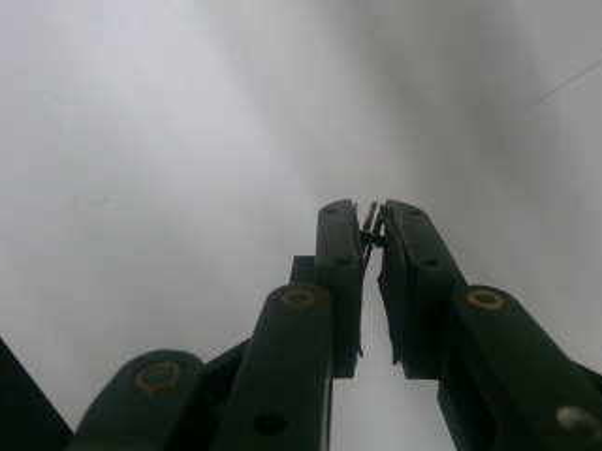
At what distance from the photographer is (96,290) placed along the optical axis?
158 mm

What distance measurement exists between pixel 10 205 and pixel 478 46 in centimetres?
17.8

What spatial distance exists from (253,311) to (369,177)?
67 mm

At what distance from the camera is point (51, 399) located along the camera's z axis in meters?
0.16

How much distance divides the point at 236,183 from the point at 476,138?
0.09m

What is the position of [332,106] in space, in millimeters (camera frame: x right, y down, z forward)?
(12, -43, 147)

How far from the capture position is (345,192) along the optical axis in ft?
0.50

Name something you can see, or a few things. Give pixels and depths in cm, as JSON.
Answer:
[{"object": "bare white sheet", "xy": [172, 141], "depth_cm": 15.0}]

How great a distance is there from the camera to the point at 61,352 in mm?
162

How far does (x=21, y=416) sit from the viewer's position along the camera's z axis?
16.7 centimetres

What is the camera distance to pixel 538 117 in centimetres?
14.5

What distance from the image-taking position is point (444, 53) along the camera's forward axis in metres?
0.14

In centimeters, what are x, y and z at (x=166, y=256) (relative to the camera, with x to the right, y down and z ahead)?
(-4.9, 1.1, 15.6)

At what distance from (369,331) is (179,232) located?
81 millimetres

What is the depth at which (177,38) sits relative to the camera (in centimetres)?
14.6
